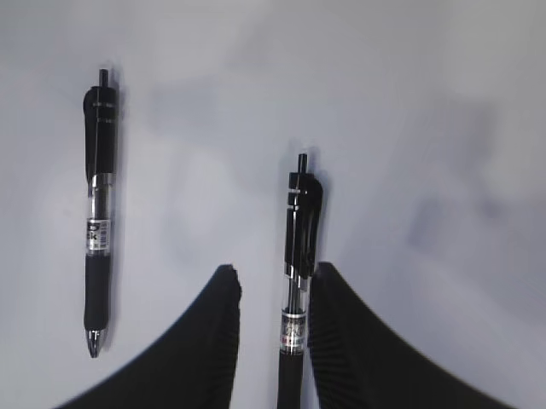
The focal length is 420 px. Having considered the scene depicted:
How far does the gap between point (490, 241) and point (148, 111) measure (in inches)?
6.81

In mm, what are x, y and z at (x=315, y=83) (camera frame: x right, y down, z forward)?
(19, -49, 197)

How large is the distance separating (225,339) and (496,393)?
6.26 inches

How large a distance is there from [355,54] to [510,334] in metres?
0.143

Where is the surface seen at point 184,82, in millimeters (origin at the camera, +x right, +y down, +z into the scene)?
(-45, -53, 208)

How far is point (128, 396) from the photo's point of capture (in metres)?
0.061

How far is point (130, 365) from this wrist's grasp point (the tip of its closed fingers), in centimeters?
5.6

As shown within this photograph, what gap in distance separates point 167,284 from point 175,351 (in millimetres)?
150

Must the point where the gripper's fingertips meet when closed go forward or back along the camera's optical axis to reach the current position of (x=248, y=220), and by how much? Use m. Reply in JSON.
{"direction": "forward", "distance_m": 0.085}

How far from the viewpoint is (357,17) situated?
191mm

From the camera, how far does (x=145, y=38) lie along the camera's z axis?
0.692 ft

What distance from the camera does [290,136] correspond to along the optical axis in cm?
20.1

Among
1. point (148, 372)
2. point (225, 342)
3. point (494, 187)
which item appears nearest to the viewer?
point (148, 372)

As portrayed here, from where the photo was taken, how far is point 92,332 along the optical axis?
0.216 m

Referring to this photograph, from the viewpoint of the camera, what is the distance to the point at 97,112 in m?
0.206

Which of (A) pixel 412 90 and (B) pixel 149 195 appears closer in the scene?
(A) pixel 412 90

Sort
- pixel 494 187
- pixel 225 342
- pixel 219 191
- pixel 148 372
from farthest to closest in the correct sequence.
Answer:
1. pixel 219 191
2. pixel 494 187
3. pixel 225 342
4. pixel 148 372

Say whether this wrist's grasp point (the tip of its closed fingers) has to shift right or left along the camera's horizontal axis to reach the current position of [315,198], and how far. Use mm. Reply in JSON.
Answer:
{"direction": "right", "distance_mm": 20}

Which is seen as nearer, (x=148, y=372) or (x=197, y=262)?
(x=148, y=372)

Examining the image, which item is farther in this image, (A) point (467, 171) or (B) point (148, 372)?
(A) point (467, 171)

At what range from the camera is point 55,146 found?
0.224 meters

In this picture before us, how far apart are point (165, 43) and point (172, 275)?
11.7 centimetres

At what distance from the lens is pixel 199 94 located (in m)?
0.208

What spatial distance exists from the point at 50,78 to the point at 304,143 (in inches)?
5.48

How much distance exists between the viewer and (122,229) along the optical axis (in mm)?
220

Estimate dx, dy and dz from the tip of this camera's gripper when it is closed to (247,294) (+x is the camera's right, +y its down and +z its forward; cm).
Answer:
(-1.2, 2.8, 8.9)

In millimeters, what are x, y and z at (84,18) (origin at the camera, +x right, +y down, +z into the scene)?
(-98, -87, 217)
